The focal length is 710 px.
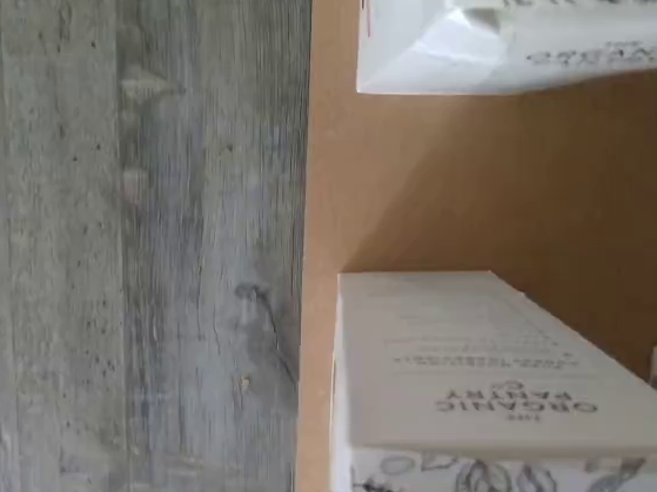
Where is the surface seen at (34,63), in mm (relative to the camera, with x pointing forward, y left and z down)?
(348, 142, -88)

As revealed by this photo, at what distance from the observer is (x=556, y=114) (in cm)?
29.1

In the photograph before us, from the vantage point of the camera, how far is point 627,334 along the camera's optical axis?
0.305 meters

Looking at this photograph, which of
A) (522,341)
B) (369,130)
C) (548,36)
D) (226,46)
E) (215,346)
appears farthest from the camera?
(215,346)

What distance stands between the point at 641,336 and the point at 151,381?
9.49 inches

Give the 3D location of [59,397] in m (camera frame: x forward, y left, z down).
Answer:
(0.374, 0.141, 0.079)

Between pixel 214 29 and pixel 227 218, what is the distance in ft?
0.307

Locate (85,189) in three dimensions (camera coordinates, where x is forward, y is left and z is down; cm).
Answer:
(35.8, 12.2, -2.8)

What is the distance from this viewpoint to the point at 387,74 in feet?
0.695

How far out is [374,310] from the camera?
0.221 metres

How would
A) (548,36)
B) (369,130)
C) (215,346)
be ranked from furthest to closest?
(215,346), (369,130), (548,36)

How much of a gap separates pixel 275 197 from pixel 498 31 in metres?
0.258

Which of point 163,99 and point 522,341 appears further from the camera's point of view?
point 163,99

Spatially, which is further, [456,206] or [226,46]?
[226,46]

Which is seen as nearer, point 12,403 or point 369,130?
point 369,130

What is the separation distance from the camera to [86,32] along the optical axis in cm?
34.7

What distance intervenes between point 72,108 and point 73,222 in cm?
5.6

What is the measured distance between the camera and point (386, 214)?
0.297 metres

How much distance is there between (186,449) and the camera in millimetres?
383

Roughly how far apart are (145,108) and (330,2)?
119mm

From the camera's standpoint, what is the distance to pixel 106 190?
35.9 cm

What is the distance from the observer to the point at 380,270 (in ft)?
0.986

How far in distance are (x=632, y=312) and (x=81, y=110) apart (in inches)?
10.76
